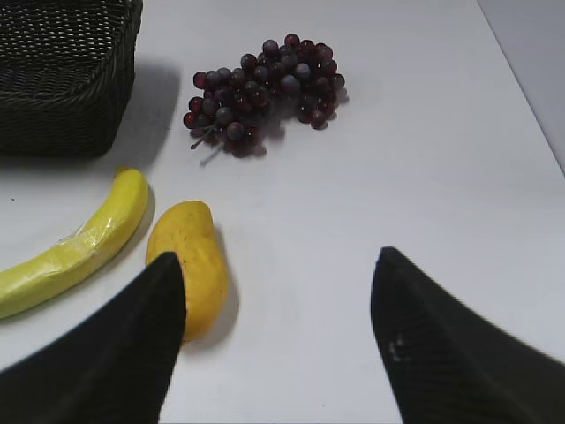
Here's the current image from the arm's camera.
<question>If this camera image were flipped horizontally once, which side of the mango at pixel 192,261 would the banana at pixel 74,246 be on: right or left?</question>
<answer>Right</answer>
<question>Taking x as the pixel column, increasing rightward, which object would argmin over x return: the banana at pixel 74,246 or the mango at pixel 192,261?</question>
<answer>The banana</answer>
